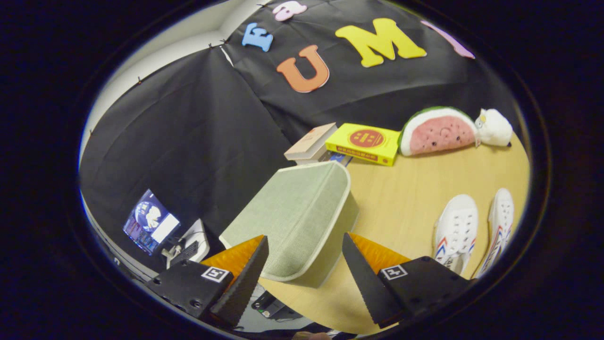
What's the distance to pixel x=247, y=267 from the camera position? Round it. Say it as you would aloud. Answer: three inches
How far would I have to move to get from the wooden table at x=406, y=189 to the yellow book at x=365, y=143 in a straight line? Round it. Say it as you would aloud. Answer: nine inches
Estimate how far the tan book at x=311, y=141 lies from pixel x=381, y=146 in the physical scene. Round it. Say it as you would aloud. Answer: eleven inches
